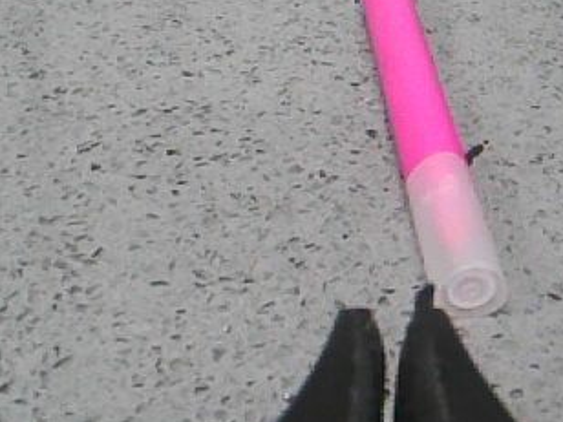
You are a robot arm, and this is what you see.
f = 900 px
### How far is it from the point at (x=145, y=130) over to the smooth magenta pen seen at (x=426, y=126)?
6.9 cm

### Checking: how far is the point at (x=249, y=406) from the point at (x=276, y=311)?
2.3 cm

### Distance of the point at (x=11, y=326) relative to the point at (x=476, y=148)?
11.3 cm

### How far apart are the point at (x=547, y=61) and the point at (x=196, y=0) in real space, point to point?
10.8 cm

### If I'm looking through this camera, how far away is the smooth magenta pen seen at (x=426, y=126)?
20.9 cm

### Who's farther from the camera here, the point at (x=196, y=0) or the point at (x=276, y=311)?
The point at (x=196, y=0)

